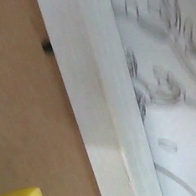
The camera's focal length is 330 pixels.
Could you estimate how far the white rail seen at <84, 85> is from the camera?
Approximately 103 millimetres

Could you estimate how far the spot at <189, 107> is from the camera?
Approximately 102 millimetres

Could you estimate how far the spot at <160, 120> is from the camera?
Approximately 110 millimetres

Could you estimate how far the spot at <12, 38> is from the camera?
Approximately 124 millimetres

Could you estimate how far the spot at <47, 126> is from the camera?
Approximately 136 millimetres

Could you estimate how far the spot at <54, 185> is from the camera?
Approximately 151 millimetres

